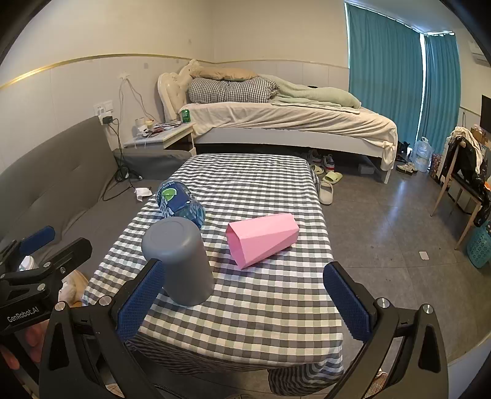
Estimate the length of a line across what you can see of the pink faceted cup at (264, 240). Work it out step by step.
Actual size ≈ 5.8 cm
Edges: (254, 218), (271, 255)
Apparent size = √((271 - 254)² + (255 - 218)²) = 41 px
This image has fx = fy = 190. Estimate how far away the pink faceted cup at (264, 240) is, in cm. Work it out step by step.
Distance from the camera = focal length · actual size / apparent size = 190 · 5.8 / 41 = 26.9 cm
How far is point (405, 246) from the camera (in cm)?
84.6
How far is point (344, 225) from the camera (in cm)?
105.4
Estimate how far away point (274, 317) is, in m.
0.20
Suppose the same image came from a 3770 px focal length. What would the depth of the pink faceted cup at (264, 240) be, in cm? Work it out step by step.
Distance from the camera = focal length · actual size / apparent size = 3770 · 5.8 / 41 = 533.3 cm
